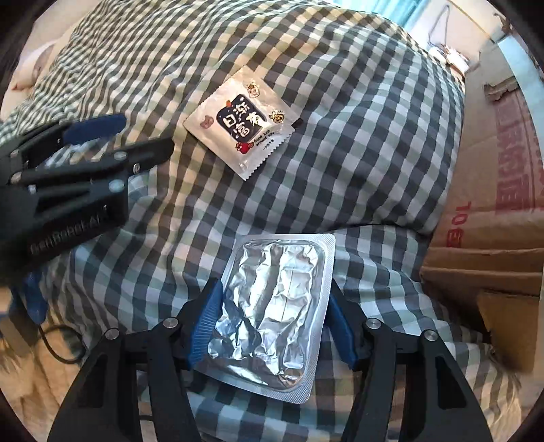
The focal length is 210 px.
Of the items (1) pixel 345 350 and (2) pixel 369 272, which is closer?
(1) pixel 345 350

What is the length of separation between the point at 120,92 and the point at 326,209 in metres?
0.239

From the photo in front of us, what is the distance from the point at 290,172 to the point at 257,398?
5.55 inches

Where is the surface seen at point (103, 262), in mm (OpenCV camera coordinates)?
(-109, 22, 103)

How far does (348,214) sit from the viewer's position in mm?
132

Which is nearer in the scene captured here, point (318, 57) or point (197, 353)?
point (197, 353)

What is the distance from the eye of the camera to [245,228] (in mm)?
154

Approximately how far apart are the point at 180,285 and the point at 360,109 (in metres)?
0.160

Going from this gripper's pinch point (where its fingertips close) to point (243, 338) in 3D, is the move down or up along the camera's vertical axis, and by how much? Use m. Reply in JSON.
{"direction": "down", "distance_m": 0.018}

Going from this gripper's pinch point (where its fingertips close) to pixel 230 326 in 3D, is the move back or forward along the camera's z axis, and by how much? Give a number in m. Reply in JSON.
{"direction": "back", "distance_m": 0.030}

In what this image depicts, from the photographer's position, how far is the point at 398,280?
0.339ft

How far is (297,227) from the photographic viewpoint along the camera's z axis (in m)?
0.145

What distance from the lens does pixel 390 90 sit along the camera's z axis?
110 millimetres

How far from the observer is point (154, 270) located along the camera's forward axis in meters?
0.119

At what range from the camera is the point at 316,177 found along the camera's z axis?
5.25 inches

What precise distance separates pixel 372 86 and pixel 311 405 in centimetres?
19.9

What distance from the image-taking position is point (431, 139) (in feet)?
0.334

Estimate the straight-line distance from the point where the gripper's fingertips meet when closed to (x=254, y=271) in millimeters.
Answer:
22

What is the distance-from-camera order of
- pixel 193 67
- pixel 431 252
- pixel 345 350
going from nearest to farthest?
pixel 345 350, pixel 431 252, pixel 193 67

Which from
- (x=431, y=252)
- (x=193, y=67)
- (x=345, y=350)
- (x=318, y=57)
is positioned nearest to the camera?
(x=345, y=350)

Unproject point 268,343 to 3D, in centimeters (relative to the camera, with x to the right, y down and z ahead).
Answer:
(-0.1, 5.5, 8.9)

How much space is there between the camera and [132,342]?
6.3 centimetres

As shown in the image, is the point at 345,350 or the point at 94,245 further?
the point at 94,245

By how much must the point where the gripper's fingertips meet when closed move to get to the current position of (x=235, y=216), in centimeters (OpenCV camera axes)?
(-2.8, -4.5, 2.6)

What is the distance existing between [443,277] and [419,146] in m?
0.081

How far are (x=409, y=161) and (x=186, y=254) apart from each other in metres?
0.151

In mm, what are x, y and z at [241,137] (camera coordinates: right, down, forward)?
(-21, -65, 140)
